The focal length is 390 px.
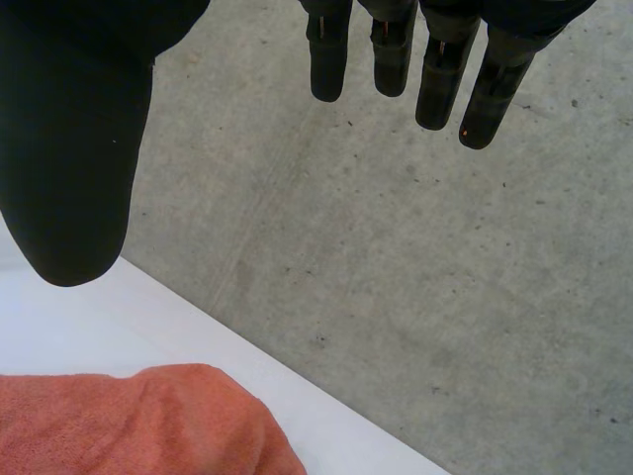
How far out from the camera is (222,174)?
0.718 metres

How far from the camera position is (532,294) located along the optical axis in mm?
592

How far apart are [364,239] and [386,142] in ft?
0.538

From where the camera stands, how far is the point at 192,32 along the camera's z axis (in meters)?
0.727

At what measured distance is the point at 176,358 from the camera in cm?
55.6

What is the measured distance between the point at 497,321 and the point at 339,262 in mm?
264

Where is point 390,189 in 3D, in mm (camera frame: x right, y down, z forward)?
(127, -74, 643)

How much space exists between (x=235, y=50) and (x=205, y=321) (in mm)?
492

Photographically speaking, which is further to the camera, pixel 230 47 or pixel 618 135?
pixel 230 47

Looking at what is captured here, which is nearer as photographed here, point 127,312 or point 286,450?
point 286,450

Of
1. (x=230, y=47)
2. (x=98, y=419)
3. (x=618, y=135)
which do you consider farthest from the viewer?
(x=230, y=47)

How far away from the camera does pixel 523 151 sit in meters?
0.591

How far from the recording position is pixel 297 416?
1.882ft

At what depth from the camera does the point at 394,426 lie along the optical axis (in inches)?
25.59

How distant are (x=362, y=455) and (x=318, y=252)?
31.7cm

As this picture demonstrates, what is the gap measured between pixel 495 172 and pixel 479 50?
191 millimetres

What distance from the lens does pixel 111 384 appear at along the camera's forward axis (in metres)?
0.377

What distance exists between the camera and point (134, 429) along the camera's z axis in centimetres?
36.0

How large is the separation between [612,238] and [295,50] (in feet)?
1.911

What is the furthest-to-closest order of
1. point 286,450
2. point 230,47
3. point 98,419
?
point 230,47, point 286,450, point 98,419

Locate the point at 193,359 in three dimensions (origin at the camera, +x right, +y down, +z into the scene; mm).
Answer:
(-176, 185, 572)

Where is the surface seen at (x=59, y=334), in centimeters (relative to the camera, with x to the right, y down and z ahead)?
(-31.6, 12.6, 48.1)

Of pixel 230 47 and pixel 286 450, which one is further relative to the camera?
pixel 230 47
